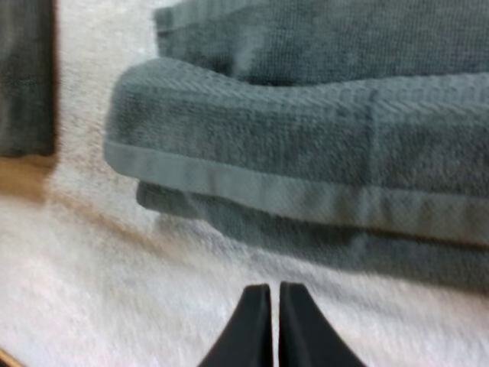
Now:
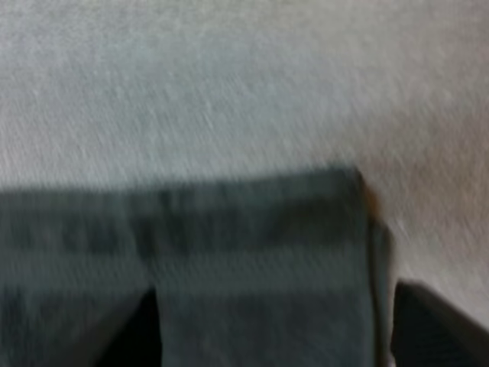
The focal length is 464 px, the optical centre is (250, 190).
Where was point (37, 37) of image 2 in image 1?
out of view
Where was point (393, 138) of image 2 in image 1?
out of view
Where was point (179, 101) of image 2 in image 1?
out of view
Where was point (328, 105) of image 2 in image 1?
out of view
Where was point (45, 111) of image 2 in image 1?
out of view
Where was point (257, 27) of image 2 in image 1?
out of view
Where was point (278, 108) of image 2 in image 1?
out of view
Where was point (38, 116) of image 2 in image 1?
out of view
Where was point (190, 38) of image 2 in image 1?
out of view
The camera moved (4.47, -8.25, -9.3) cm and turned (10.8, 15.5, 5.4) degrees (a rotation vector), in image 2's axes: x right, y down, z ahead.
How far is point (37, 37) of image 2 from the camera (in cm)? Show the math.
Same point in image 1: out of view, so can't triangulate
Depth ≈ 33.5 cm
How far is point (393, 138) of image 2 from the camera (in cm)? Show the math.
Same point in image 1: out of view, so can't triangulate
Depth ≈ 26.4 cm
